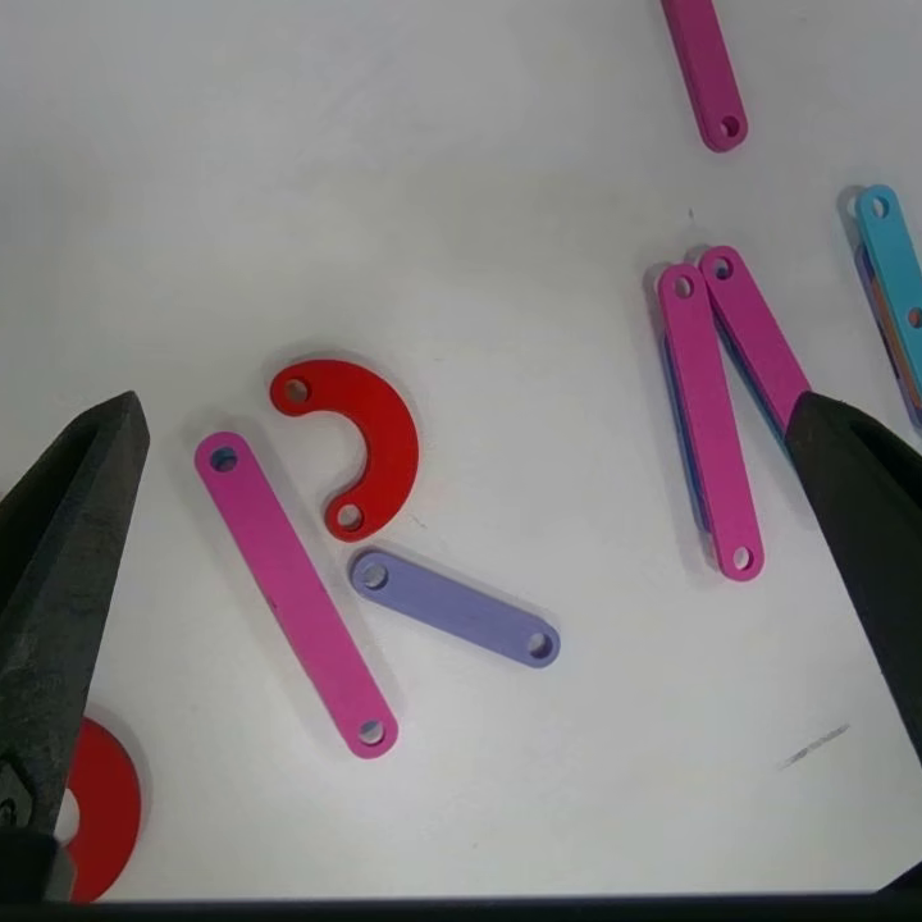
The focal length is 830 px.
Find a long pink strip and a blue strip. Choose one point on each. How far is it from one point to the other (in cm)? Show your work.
Long pink strip: pixel (688, 309), depth ≈ 32.9 cm
Blue strip: pixel (898, 277), depth ≈ 35.4 cm
Offset across the image ≈ 10.2 cm
Depth offset = 35.4 − 32.9 = 2.5 cm
Distance = √(offset across the image² + depth offset²) = √(10.2² + 2.5²) = 10.5 cm
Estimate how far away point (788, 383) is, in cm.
33.9
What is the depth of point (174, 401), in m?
0.297
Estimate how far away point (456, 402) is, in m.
0.319
